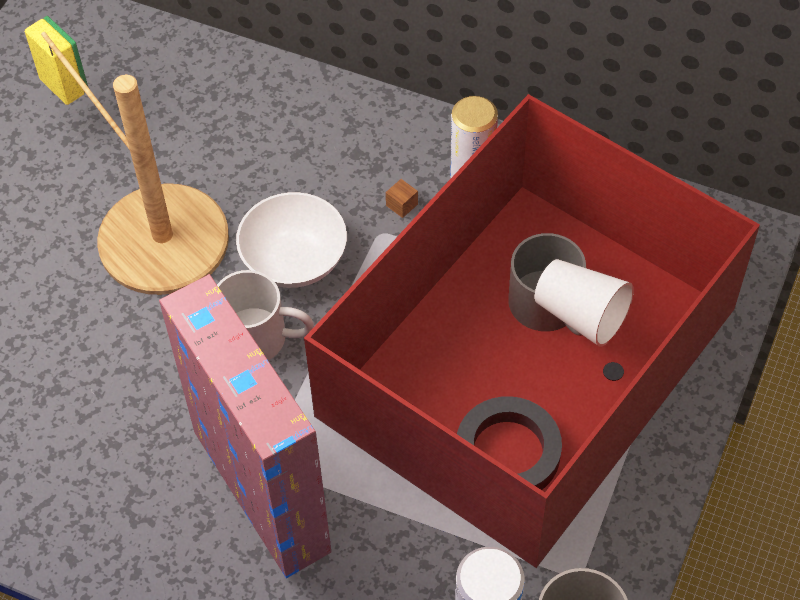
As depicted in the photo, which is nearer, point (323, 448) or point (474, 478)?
point (474, 478)

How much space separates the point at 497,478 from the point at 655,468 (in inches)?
9.65

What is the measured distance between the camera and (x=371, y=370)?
5.930 feet

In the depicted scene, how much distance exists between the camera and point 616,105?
2.067m

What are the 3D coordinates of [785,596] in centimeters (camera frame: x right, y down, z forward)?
(58.1, 44.7, 241.4)

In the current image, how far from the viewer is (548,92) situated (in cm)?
210.2

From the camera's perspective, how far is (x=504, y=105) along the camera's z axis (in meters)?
2.161

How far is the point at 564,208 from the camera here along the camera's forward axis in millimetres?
1915

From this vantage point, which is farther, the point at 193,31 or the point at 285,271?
the point at 193,31

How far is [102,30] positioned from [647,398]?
0.889 metres

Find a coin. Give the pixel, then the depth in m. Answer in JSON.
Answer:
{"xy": [613, 371], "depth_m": 1.799}

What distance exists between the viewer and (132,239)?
6.223 ft

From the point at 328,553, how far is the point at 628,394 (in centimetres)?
36.1

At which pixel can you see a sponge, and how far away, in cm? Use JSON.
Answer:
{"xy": [53, 64], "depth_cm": 182.8}

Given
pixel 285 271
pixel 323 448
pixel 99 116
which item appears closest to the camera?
pixel 323 448

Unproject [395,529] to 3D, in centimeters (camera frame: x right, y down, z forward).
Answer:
(-0.5, 24.5, 170.7)

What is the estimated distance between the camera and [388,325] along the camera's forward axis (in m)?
1.809

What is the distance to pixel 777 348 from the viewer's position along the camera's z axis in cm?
264.6

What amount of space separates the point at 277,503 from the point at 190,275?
425mm
